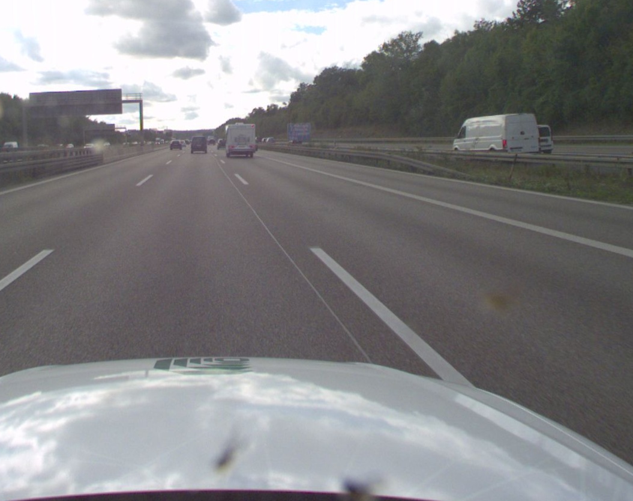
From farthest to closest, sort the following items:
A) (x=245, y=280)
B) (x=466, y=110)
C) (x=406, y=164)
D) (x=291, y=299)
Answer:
1. (x=466, y=110)
2. (x=406, y=164)
3. (x=245, y=280)
4. (x=291, y=299)

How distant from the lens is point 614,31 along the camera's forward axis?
6056 centimetres

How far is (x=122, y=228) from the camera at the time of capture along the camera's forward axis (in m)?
9.78

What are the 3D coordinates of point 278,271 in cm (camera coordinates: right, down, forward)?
(-49, 23, 682)

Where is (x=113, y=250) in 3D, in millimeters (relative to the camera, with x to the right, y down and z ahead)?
(-2859, 37, 7914)

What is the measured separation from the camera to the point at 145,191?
55.6 feet

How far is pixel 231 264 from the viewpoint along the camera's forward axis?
7.23 meters

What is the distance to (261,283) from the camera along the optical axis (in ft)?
20.8

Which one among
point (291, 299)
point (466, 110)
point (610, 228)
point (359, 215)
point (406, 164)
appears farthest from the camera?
point (466, 110)

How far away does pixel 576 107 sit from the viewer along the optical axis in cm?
5501

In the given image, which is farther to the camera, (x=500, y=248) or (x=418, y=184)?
(x=418, y=184)

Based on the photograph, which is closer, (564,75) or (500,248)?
(500,248)

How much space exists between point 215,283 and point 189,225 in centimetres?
423

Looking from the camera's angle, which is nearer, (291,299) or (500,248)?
(291,299)

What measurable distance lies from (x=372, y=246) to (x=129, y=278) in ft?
12.4

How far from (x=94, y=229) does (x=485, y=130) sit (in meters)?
28.7

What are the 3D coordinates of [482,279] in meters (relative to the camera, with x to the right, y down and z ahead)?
(1.65, 0.25, 6.81)

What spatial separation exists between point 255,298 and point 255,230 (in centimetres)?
422

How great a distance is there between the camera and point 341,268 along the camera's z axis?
23.5ft

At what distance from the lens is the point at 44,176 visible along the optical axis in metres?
23.8

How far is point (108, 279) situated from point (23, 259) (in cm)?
175

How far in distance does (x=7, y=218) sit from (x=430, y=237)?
25.4 feet

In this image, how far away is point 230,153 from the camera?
47940 mm
